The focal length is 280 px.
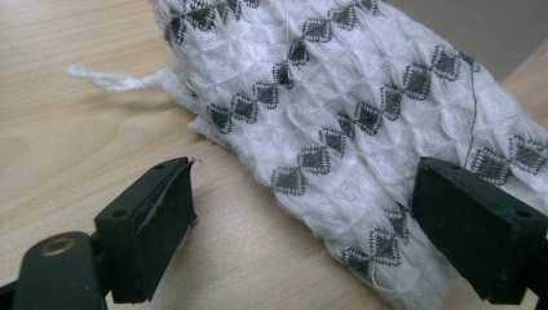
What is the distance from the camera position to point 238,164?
0.120m

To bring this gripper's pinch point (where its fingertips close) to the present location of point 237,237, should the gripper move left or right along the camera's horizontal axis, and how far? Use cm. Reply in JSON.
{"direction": "left", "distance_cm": 2.4}

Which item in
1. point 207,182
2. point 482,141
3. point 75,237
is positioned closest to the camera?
point 75,237

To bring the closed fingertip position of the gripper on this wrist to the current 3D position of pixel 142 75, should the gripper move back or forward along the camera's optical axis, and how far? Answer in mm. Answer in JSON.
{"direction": "forward", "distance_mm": 24}

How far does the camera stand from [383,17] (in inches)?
4.18

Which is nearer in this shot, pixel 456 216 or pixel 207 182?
pixel 456 216

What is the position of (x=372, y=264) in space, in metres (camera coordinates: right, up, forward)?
(0.034, -0.038, 0.096)

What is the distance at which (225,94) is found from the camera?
0.106 meters

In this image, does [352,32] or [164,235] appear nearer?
[164,235]

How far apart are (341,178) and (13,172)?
12.8cm

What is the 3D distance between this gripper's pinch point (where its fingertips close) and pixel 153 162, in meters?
0.060

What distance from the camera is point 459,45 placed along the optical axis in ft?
0.419

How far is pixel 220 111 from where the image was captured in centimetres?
10.9

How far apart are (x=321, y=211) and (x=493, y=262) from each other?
4.9 centimetres

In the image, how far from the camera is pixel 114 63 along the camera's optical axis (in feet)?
0.459

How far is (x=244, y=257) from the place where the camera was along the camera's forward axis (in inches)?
4.11

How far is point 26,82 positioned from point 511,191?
0.656 ft

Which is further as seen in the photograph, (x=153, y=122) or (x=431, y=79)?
(x=153, y=122)

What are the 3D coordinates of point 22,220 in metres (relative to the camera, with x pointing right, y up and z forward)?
(-0.093, -0.024, 0.103)

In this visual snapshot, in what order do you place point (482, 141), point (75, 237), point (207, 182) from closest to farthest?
point (75, 237), point (482, 141), point (207, 182)

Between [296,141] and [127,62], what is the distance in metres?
0.098

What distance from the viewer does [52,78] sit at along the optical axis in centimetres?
13.4

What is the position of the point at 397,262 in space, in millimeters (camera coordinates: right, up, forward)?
(39, -34, 89)

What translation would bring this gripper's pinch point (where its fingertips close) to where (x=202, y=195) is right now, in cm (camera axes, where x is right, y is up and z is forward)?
(-3.9, -0.9, 0.1)

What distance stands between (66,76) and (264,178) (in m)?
0.111

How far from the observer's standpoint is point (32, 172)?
0.363 feet

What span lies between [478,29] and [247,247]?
132 millimetres
